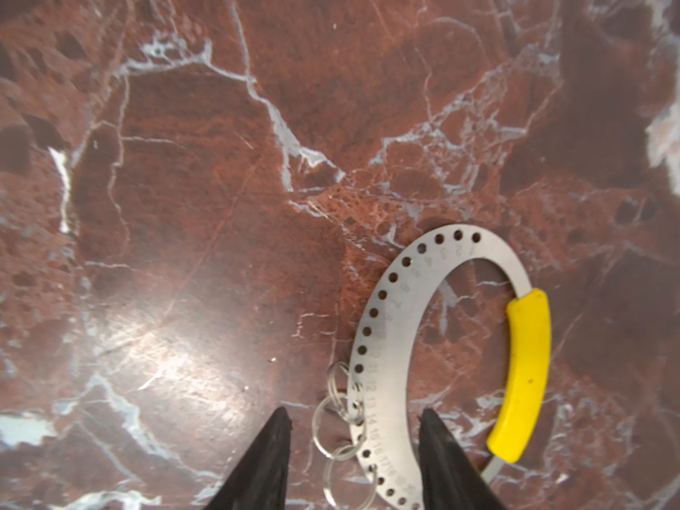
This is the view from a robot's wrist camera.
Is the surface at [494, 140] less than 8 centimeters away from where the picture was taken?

No

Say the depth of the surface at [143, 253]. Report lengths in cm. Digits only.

11.1

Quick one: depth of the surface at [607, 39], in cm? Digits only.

11.3

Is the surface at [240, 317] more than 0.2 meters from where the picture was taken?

No

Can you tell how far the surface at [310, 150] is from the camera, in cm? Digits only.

11.0

